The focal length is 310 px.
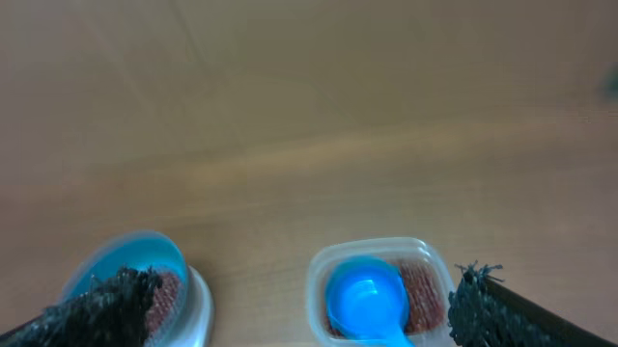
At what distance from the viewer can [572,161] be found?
47.6cm

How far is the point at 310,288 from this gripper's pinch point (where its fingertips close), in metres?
0.290

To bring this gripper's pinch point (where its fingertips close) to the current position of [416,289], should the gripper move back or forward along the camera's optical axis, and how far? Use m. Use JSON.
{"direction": "forward", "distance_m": 0.273}

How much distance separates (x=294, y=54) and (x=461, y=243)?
37.4cm

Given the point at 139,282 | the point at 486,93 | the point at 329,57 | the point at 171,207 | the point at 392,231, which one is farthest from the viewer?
the point at 171,207

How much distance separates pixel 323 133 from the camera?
2.029 ft

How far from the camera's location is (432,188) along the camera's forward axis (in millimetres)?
499

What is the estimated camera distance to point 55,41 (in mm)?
482

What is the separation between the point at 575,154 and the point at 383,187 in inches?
11.72

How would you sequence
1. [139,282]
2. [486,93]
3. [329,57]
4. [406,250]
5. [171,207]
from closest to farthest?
[139,282] < [406,250] < [329,57] < [486,93] < [171,207]

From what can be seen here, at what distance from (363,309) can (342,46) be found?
1.236 ft

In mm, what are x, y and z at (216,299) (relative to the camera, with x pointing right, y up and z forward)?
(-130, -186, 455)

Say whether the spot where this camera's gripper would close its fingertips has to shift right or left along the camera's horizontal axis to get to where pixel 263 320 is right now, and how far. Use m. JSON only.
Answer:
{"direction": "left", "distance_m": 0.058}

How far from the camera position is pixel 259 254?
1.599 feet

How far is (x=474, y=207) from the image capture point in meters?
0.462

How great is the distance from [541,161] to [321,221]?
35.9 cm

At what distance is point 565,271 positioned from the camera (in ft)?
1.257

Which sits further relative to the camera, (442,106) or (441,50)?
(442,106)

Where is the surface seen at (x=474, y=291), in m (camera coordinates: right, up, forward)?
(0.047, -0.033, 0.086)

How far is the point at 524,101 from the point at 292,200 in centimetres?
45.1

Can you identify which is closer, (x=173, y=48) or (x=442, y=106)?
(x=173, y=48)

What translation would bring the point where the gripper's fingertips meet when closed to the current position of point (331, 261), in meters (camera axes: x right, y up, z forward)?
(0.032, -0.076, 0.290)

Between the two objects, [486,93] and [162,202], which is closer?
[486,93]

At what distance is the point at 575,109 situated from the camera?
0.539 meters

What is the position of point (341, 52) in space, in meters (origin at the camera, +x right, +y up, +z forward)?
(0.056, 0.189, 0.493)

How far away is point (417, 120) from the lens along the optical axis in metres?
0.591

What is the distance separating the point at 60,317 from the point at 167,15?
491mm
